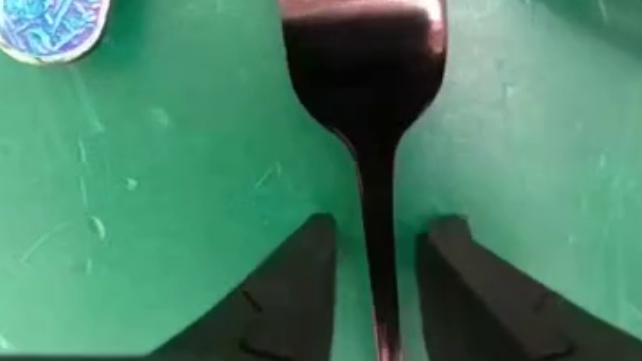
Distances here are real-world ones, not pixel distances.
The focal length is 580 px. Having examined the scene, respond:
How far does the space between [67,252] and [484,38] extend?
0.076 metres

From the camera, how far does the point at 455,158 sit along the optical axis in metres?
0.094

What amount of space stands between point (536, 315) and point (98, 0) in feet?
0.239

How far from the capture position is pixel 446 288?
0.280 feet

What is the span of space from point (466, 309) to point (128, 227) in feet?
0.180

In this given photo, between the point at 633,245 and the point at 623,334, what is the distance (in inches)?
1.62

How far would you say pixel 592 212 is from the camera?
0.098 metres

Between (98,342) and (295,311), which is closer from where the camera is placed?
(295,311)

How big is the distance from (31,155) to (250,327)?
51mm

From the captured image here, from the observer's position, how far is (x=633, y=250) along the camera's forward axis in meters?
0.100

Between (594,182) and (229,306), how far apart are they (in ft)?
0.209

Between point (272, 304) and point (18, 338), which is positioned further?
point (18, 338)

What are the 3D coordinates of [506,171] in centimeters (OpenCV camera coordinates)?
(3.0, -0.2, 9.6)

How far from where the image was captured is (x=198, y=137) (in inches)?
3.64

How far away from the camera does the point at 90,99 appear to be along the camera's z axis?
91 mm

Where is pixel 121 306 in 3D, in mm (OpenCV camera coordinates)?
(-34, 21, 100)

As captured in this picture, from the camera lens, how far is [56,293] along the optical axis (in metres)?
0.100

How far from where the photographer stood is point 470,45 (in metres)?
0.089

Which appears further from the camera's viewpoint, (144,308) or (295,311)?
(144,308)

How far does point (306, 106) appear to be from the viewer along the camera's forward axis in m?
0.087

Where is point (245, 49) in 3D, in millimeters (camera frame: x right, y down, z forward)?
(-12, -20, 89)
